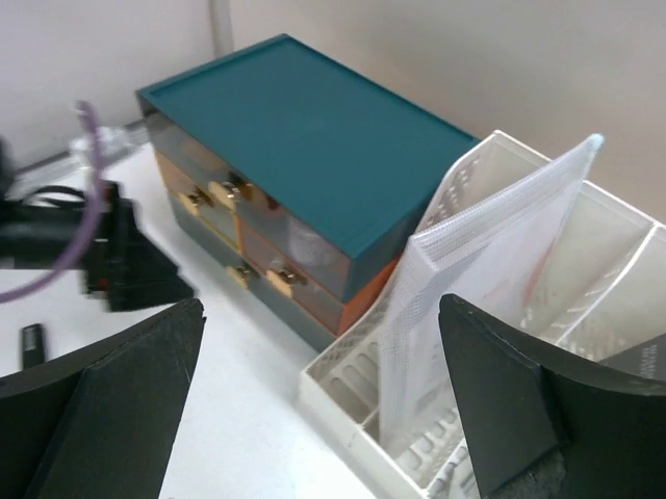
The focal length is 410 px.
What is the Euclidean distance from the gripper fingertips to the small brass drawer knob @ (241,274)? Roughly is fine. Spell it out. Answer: forty centimetres
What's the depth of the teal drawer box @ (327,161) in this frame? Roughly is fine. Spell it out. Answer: forty-two centimetres
